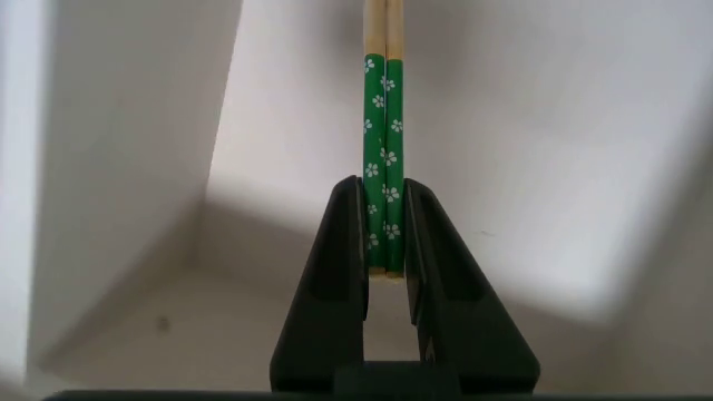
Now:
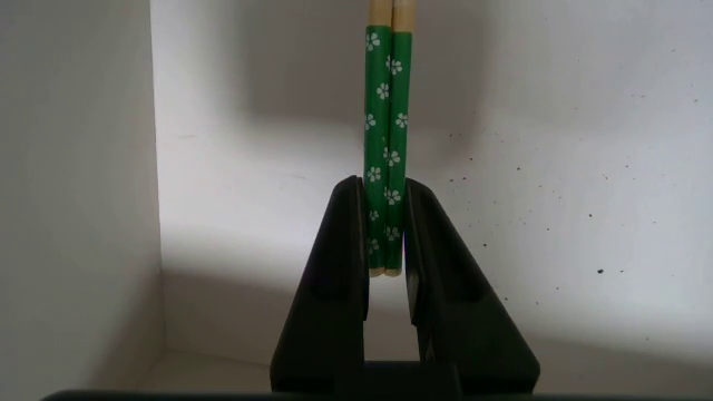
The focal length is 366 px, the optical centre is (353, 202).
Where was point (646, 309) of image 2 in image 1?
[528, 275]
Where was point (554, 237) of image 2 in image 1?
[463, 213]
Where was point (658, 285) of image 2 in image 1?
[535, 257]
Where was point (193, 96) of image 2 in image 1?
[249, 95]
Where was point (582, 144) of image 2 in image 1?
[479, 151]
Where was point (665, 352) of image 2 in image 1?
[545, 314]
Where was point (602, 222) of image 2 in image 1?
[494, 205]
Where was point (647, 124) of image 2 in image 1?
[518, 142]
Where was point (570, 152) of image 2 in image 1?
[472, 155]
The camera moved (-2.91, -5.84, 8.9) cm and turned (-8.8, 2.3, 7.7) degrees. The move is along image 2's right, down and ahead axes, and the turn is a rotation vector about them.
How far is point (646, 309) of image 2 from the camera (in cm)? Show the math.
In image 1: (528, 275)
Lens distortion: small
Corrected for the turn = (528, 275) rotated by (8.8, -2.3, -7.7) degrees = (512, 195)
Disparity in x = 512 - 646 = -134 px
Pixels from centre = 512 - 353 = 159 px
Depth = (focal length * move right - pixels from centre * move ahead) / disparity = (366 * (-2.91) - 159 * 8.9) / (-134) = (-1065.06 - 1415.1) / (-134) = -2480.16 / (-134) = 18.5 cm
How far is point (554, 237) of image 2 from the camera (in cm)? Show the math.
In image 1: (463, 213)
Lens distortion: small
Corrected for the turn = (463, 213) rotated by (8.8, -2.3, -7.7) degrees = (445, 143)
Disparity in x = 445 - 554 = -109 px
Pixels from centre = 445 - 353 = 92 px
Depth = (focal length * move right - pixels from centre * move ahead) / disparity = (366 * (-2.91) - 92 * 8.9) / (-109) = (-1065.06 - 818.8) / (-109) = -1883.86 / (-109) = 17.3 cm
